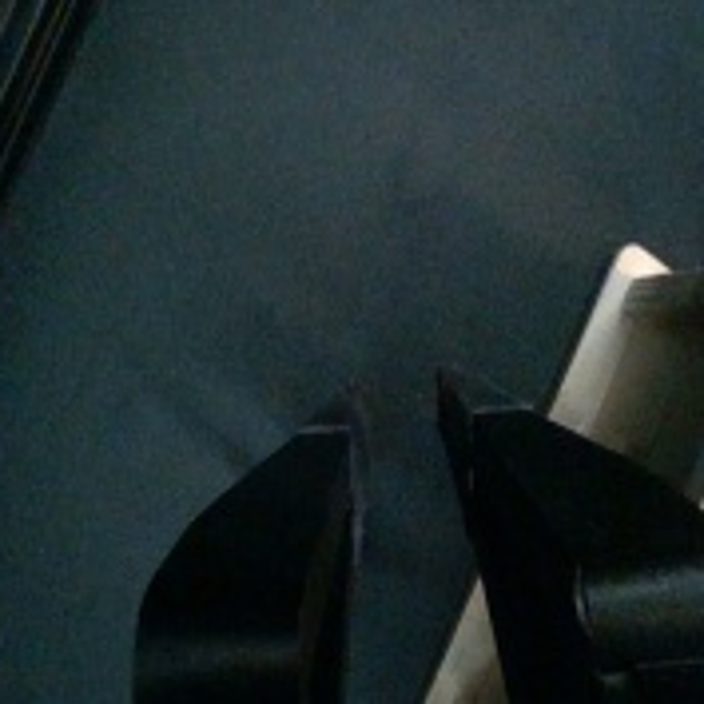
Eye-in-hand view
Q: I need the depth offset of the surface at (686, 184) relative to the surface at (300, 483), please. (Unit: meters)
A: 0.184 m
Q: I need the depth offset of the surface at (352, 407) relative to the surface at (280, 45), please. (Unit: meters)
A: -0.155 m
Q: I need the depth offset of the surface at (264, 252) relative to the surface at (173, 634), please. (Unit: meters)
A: 0.216 m
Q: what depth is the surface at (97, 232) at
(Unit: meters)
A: 0.289 m
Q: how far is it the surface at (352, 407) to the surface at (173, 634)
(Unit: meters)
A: 0.060 m
